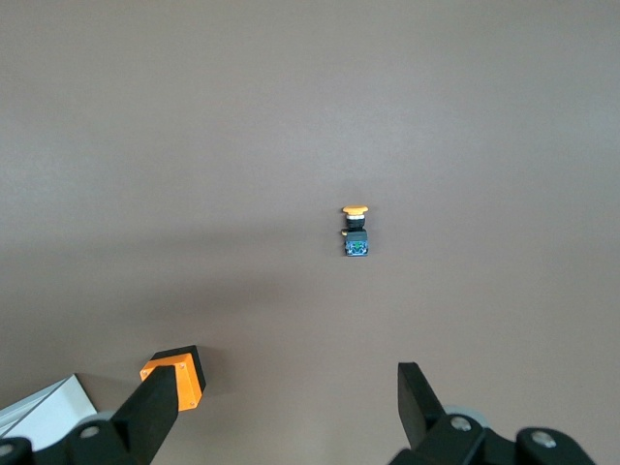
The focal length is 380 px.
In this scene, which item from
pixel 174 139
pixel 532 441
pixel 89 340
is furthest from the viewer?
pixel 89 340

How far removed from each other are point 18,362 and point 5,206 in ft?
0.858

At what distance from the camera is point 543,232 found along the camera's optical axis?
0.619 m

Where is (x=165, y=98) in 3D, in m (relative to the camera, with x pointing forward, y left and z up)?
(0.572, 0.226, 0.209)

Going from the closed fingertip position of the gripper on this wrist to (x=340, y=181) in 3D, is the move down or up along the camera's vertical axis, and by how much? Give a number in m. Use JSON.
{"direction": "up", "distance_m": 0.143}

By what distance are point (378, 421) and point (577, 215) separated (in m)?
0.488

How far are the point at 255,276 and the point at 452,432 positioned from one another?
0.531 m

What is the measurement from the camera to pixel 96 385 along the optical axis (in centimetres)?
63.2

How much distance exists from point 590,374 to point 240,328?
24.34 inches

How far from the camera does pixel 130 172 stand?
0.587 m

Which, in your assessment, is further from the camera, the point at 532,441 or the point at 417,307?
the point at 417,307

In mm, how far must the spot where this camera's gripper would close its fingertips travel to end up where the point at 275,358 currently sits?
498

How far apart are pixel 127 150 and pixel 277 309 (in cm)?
34.7

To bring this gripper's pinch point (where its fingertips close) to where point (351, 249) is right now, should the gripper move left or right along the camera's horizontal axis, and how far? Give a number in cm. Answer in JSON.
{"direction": "right", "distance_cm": 7.2}

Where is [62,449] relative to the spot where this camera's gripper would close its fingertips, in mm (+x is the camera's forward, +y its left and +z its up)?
(-61, 58, 0)

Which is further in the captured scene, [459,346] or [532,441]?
[459,346]

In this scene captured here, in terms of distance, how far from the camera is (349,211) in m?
0.578

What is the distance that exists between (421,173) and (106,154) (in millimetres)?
499

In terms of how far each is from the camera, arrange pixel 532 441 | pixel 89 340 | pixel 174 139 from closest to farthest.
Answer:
1. pixel 532 441
2. pixel 174 139
3. pixel 89 340

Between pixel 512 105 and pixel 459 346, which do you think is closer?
pixel 512 105

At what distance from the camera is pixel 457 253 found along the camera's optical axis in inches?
24.39

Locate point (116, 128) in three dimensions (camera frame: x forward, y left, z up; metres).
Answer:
(0.577, 0.303, 0.164)

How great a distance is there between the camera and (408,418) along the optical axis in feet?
0.449

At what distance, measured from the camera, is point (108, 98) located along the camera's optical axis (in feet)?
1.870

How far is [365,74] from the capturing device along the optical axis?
0.576m

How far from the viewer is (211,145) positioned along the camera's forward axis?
0.585 m

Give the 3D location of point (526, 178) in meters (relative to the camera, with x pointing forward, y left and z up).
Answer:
(0.606, -0.349, 0.090)
